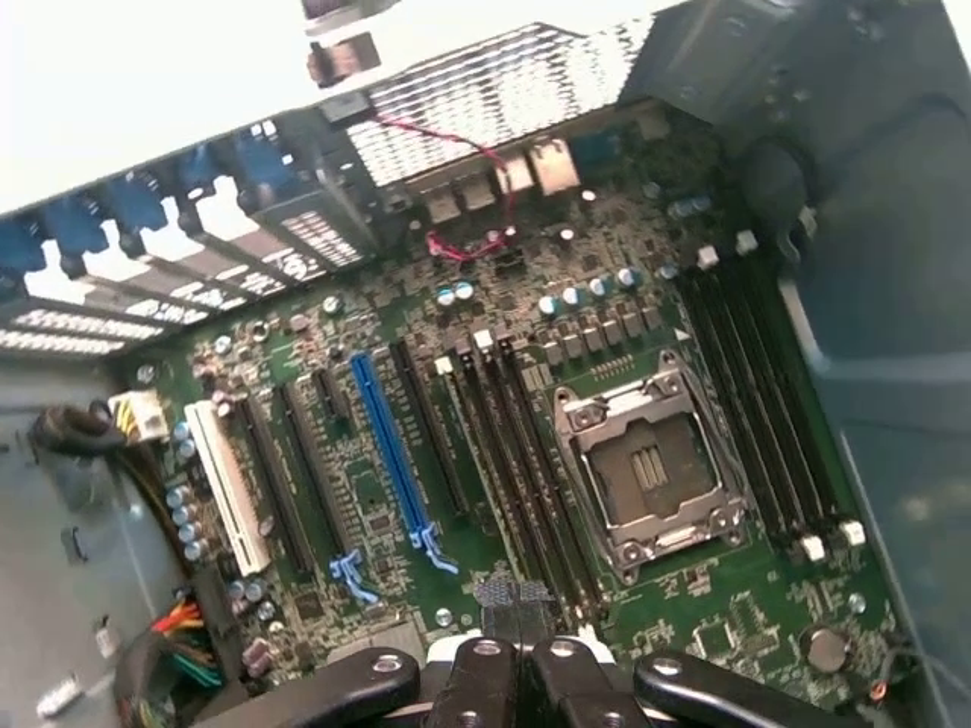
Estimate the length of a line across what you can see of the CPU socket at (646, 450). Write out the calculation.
Physical size ≈ 8.5 cm
Edge pixels: (623, 385), (682, 547)
Apparent size = √((682 − 623)² + (547 − 385)²) = 172 px
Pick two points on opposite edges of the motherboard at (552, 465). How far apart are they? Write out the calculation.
Physical size ≈ 31.3 cm
Edge pixels: (220, 578), (809, 379)
Apparent size = √((809 − 220)² + (578 − 379)²) = 622 px
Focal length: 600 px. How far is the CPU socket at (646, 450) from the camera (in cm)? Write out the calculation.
Distance from the camera = focal length × physical size / apparent size = 600 × 8.5 / 172 = 29.7 cm
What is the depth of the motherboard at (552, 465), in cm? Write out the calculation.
Distance from the camera = focal length × physical size / apparent size = 600 × 31.3 / 622 = 30.2 cm
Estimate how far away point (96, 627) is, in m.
0.237
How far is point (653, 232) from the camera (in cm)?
30.2
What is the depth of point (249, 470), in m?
0.301
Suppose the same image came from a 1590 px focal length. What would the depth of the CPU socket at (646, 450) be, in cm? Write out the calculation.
Distance from the camera = focal length × physical size / apparent size = 1590 × 8.5 / 172 = 78.6 cm
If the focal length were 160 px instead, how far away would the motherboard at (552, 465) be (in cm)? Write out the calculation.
Distance from the camera = focal length × physical size / apparent size = 160 × 31.3 / 622 = 8.1 cm
